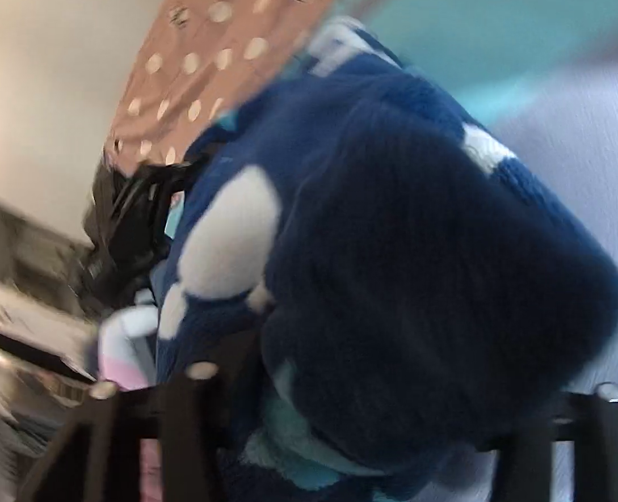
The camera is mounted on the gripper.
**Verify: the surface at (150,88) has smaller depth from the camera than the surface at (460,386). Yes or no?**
no

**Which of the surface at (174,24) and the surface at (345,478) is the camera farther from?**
I think the surface at (174,24).

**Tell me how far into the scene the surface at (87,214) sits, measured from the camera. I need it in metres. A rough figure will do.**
It's 1.49 meters away.

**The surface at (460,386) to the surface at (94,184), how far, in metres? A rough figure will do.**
roughly 1.74 meters

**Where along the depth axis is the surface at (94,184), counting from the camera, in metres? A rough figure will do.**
That's 1.41 meters.

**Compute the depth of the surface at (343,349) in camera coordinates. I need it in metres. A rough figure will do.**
Maybe 0.08 meters.

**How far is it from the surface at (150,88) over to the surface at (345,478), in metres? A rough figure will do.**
I get 1.35 meters.

